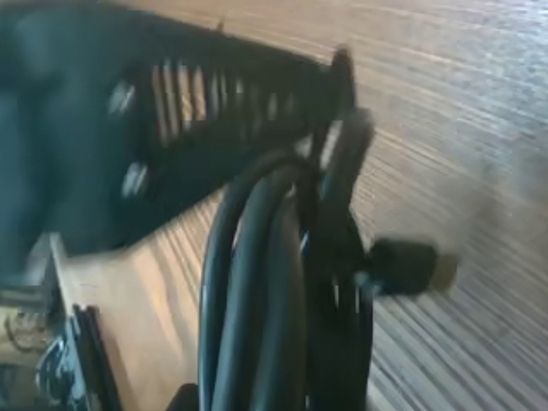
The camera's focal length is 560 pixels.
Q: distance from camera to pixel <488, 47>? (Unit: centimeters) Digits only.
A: 21
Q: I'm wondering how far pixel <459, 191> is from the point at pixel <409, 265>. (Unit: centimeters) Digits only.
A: 8
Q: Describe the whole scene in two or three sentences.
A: A dark gripper finger with slots and two shiny, screw-like spots reaches in from the upper left toward a looped bundle of black cable. A short dark piece that looks like a connector sticks out to the right of the bundle, over a brown wood-grained surface. At the lower left, past the edge of the surface, there are more dark, cluttered items, and the image is blurry overall.
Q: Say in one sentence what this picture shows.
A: A blurry close-up shows a black gripper finger beside a bundle of black cable with a dark connector-like end, above a wood-grained surface.
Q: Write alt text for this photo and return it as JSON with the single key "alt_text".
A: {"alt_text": "Blurry close-up of a bundle of black cable next to a dark gripper finger, above a brown wood-grained surface."}
